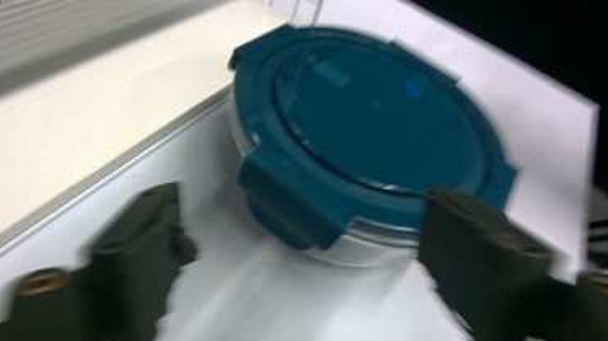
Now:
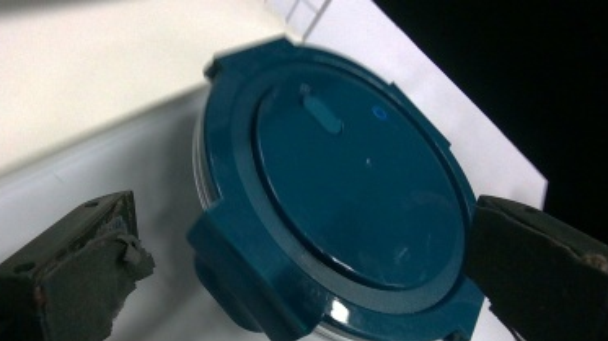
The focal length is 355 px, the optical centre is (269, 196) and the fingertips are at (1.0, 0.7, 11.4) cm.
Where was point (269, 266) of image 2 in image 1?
[304, 186]
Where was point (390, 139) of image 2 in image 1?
[396, 84]
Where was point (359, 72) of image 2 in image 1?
[358, 38]
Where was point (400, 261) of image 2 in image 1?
[423, 175]
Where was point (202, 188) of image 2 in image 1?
[243, 145]
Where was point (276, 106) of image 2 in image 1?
[290, 75]
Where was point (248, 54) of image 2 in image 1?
[259, 42]
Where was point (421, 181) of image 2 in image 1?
[431, 113]
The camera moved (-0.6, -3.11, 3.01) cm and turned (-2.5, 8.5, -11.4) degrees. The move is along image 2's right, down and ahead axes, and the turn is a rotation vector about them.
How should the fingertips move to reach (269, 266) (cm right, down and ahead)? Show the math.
Match in image 1: (304, 186)
Lens distortion: small
Without the rotation = (304, 186) rotated by (2.5, -8.5, 11.4) degrees = (254, 172)
Shift in y = 172 - 266 = -94 px
Pixels from centre = 172 - 196 = -24 px
Depth = (focal length * move down - pixels from centre * move ahead) / shift = (355 * (-3.11) - (-24) * 3.01) / (-94) = (-1104.05 - (-72.24)) / (-94) = -1031.81 / (-94) = 11.0 cm
Right of the camera = (x - centre x) * depth / focal length = (269 - 269) * 11.0 / 355 = 0.0 cm
Down from the camera = (y - centre y) * depth / focal length = (266 - 196) * 11.0 / 355 = 2.2 cm
Offset = (right, down, depth) - fingertips = (0.0, 2.2, 11.0) - (1.0, 0.7, 11.4) = (-1.0, 1.5, -0.4) cm
Would closing now pinch that exact spot? maybe
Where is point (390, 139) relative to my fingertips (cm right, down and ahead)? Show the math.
Match in image 1: (396, 84)
Lens distortion: small
Without the rotation = (396, 84) rotated by (2.5, -8.5, 11.4) degrees = (361, 94)
Shift in y = 94 - 139 = -45 px
Pixels from centre = 94 - 196 = -102 px
Depth = (focal length * move down - pixels from centre * move ahead) / shift = (355 * (-3.11) - (-102) * 3.01) / (-45) = (-1104.05 - (-307.02)) / (-45) = -797.03 / (-45) = 17.7 cm
Right of the camera = (x - centre x) * depth / focal length = (390 - 269) * 17.7 / 355 = 6.0 cm
Down from the camera = (y - centre y) * depth / focal length = (139 - 196) * 17.7 / 355 = -2.8 cm
Offset = (right, down, depth) - fingertips = (6.0, -2.8, 17.7) - (1.0, 0.7, 11.4) = (5.0, -3.5, 6.3) cm
Would closing now pinch that exact spot? no
